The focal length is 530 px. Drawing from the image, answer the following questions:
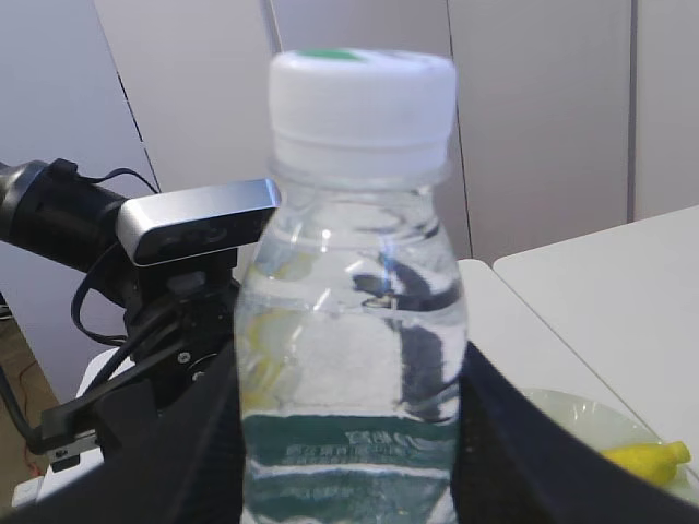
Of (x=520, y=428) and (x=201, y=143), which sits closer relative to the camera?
(x=520, y=428)

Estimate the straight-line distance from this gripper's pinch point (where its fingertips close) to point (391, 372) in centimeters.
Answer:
3.4

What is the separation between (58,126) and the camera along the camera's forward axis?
123.3 centimetres

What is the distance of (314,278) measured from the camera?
0.090m

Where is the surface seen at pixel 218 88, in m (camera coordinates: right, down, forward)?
(-0.312, -0.356, 1.255)

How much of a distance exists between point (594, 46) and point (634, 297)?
83.1 cm

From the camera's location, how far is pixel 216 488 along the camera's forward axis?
80 millimetres

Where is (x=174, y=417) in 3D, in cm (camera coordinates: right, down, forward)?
(-2.8, 2.8, 8.5)

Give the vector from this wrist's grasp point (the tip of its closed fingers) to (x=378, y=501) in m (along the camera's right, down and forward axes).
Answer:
(0.006, 0.020, -0.028)

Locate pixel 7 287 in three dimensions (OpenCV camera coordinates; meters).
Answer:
(-0.856, 0.114, 1.338)

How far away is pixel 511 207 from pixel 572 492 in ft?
4.893

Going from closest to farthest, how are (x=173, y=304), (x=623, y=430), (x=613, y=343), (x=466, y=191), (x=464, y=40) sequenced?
(x=173, y=304)
(x=623, y=430)
(x=613, y=343)
(x=464, y=40)
(x=466, y=191)

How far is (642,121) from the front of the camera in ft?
4.443

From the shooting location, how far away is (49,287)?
135.5 centimetres

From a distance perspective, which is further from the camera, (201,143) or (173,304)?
(201,143)

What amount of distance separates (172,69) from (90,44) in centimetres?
17.3

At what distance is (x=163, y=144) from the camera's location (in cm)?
131.4

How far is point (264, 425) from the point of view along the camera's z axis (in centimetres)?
9.0

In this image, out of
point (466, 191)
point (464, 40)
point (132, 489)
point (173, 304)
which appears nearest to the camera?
point (132, 489)

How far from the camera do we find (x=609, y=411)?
477 millimetres

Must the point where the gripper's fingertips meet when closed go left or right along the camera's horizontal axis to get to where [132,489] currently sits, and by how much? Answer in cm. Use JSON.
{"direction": "left", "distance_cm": 2.6}

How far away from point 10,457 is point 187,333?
222.9cm

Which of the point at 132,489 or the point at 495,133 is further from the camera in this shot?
the point at 495,133

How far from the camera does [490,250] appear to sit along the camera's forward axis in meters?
1.555

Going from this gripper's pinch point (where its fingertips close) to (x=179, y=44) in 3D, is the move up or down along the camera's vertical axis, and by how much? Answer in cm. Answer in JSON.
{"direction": "up", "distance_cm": 46.8}

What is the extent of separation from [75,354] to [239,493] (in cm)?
155.1
